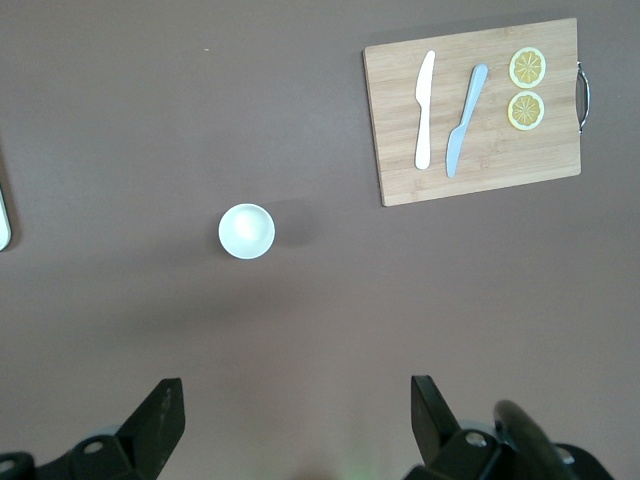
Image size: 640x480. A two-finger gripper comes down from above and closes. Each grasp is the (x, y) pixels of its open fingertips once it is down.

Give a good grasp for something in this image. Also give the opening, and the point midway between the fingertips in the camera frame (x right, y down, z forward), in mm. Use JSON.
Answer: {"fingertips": [[231, 203], [275, 243]], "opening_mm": 90, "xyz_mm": [-104, -28, 587]}

